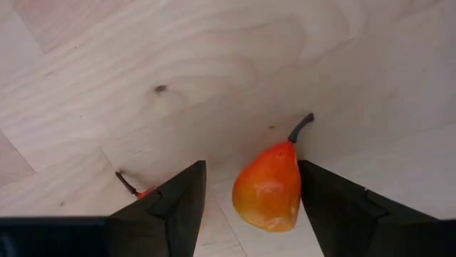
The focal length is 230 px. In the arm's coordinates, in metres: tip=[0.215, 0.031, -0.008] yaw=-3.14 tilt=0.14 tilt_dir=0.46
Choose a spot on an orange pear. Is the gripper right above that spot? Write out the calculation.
Orange pear: pixel (269, 187)
Where the gripper would land: (251, 168)
Offset right in the image ≈ 0.007 m
Offset up in the image ≈ 0.005 m (measured in the arm's xy plane; from this camera angle, the point appears below the landing spot)
Image right, in the arm's axes = (cos(yaw), sin(yaw)) = (cos(-3.14), sin(-3.14)) = (-1.000, -0.002)
Image up, in the arm's axes = (-sin(yaw), cos(yaw)) = (0.002, -1.000)
Move = offset right × image right + offset up × image up = 0.007 × (-1.000, -0.002) + 0.005 × (0.002, -1.000) = (-0.007, -0.005) m
New position = tip + move = (0.215, 0.031) + (-0.007, -0.005) = (0.208, 0.026) m
Distance to move = √((-0.007)² + (-0.005)²) = 0.009 m
Lined up (within 0.02 m)? 0.009 < 0.02, so yes
